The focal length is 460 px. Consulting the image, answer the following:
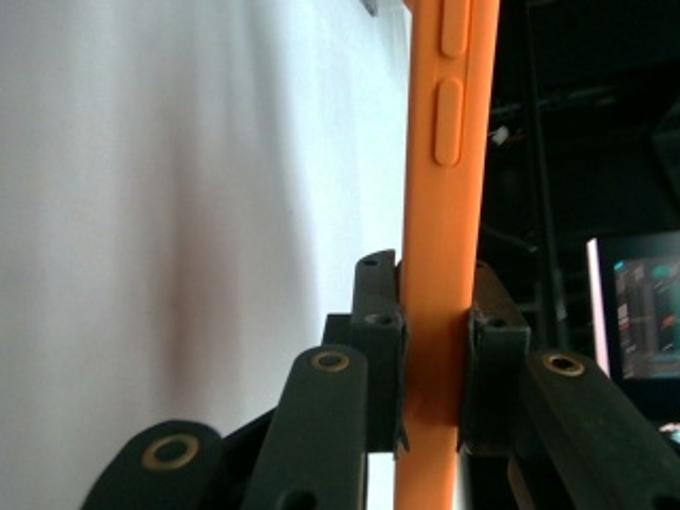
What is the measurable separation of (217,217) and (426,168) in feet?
0.32

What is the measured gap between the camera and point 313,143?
0.22 metres

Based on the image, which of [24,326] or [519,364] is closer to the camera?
[519,364]

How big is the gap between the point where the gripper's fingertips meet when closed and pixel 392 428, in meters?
0.04

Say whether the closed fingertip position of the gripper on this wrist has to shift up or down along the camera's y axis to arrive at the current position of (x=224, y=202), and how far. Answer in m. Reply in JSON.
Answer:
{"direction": "up", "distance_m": 0.026}

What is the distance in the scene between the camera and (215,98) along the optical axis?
0.531 ft

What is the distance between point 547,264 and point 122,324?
1153 mm

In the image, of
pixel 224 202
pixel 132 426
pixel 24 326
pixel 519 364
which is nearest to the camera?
pixel 519 364

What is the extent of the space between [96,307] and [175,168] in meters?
0.05

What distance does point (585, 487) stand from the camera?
0.05m

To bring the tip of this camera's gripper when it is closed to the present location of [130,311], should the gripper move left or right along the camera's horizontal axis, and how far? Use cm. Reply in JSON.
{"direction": "left", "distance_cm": 7.1}

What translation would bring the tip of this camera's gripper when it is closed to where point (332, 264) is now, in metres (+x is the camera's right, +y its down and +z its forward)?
(-0.020, -0.004, 0.118)

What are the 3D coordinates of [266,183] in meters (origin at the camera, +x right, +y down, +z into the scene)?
(-0.028, -0.028, 0.185)

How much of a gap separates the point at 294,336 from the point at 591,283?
1.38 m

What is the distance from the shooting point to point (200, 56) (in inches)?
6.20

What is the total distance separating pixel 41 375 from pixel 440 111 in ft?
0.32

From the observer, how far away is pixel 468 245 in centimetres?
7.8

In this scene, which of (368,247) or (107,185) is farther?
(368,247)

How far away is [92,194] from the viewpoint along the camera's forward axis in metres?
0.12

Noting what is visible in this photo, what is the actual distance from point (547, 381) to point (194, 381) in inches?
4.25

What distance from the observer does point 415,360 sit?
0.08 meters

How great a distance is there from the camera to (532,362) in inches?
2.67

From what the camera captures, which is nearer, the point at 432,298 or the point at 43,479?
the point at 432,298

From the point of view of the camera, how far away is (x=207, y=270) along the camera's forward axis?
15.0cm

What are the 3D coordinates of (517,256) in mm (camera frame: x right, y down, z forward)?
(523, 3, 1322)

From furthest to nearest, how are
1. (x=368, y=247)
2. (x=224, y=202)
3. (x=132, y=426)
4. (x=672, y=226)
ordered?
(x=672, y=226) → (x=368, y=247) → (x=224, y=202) → (x=132, y=426)

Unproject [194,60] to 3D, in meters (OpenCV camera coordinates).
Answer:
(-0.047, -0.064, 0.154)
